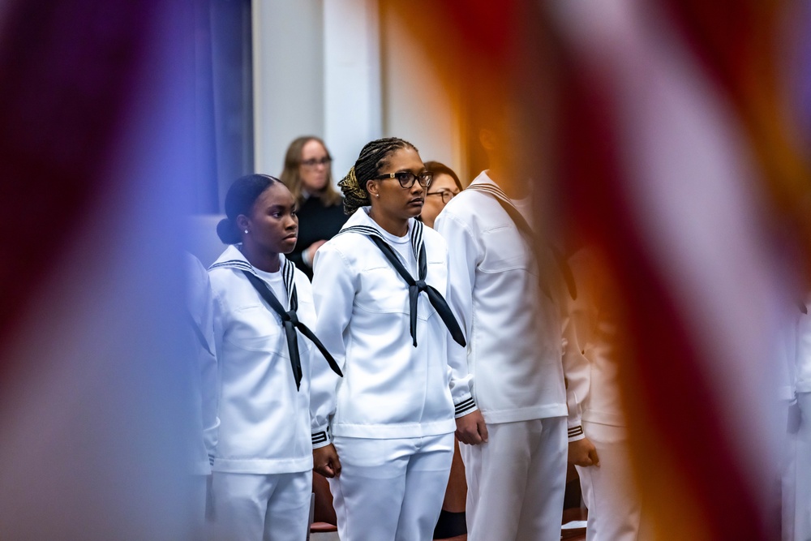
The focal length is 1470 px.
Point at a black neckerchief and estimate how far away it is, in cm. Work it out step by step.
Pixel: (285, 314)
Opposite edges: (241, 260), (341, 375)
Size in pixels = √((341 − 241)² + (375 − 260)²) = 152 px
Physical size ≈ 42.8 cm
Depth = focal length × physical size ÷ size in pixels = 1470 × 42.8 ÷ 152 = 413.9 cm
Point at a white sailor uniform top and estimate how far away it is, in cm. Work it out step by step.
Pixel: (382, 341)
Opposite edges: (366, 207), (393, 437)
Size in pixels = √((393 − 366)² + (437 − 207)²) = 232 px
Physical size ≈ 69.6 cm
Depth = focal length × physical size ÷ size in pixels = 1470 × 69.6 ÷ 232 = 441.0 cm
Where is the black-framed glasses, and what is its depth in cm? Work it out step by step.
Pixel: (409, 178)
Opposite edges: (376, 177), (433, 178)
Size in pixels = √((433 − 376)² + (178 − 177)²) = 57 px
Physical size ≈ 13.8 cm
Depth = focal length × physical size ÷ size in pixels = 1470 × 13.8 ÷ 57 = 355.9 cm
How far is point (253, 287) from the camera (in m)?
4.078
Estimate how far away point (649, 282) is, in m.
2.185
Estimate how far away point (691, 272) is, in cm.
222.1
